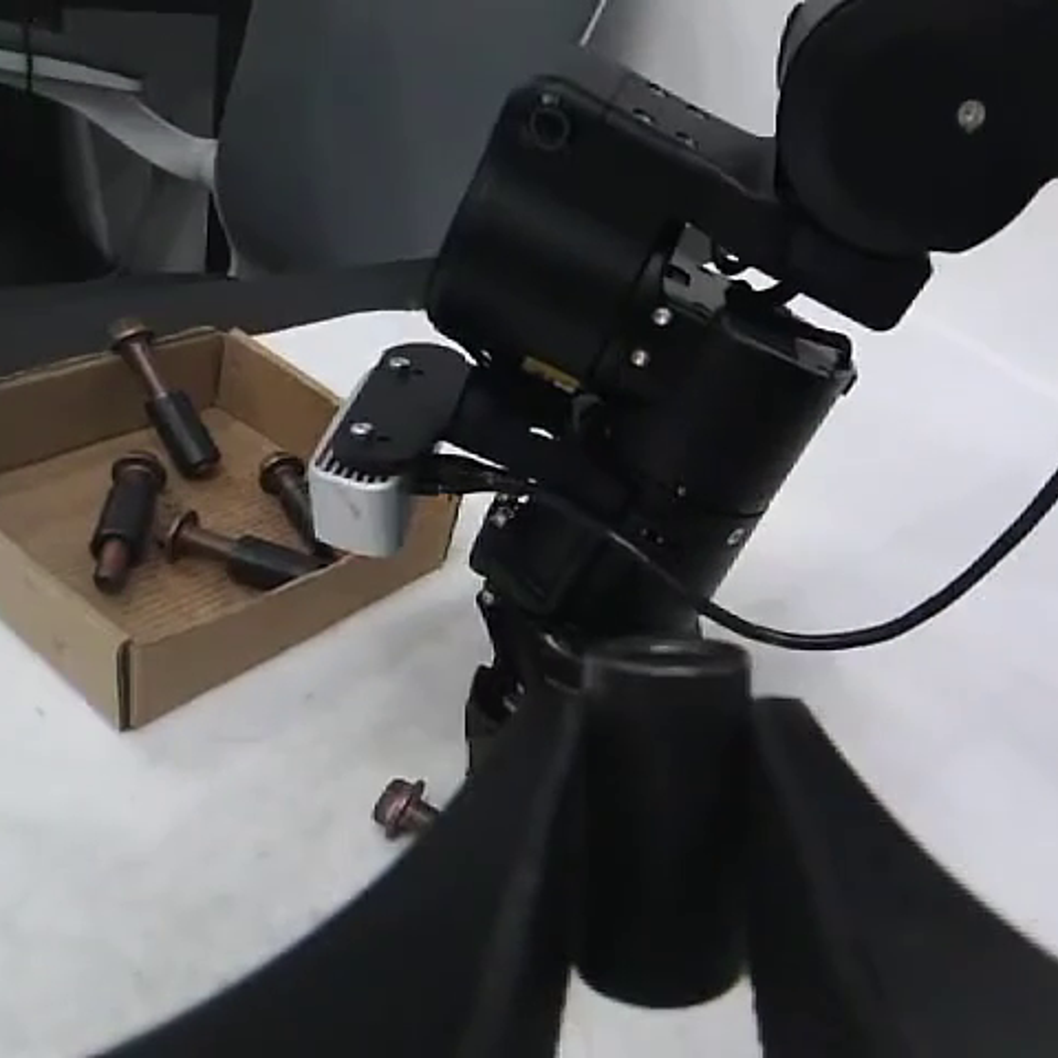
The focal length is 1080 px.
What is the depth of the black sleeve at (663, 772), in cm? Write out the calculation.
Physical span ≈ 3.5 cm
Edges: (663, 640), (663, 1008)
Span in the image = 1008 - 640 = 368 px
Depth = focal length × physical span / span in the image = 1080 × 3.5 / 368 = 10.3 cm
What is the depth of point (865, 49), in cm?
23.4
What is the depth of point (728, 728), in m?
0.10
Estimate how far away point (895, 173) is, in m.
0.24
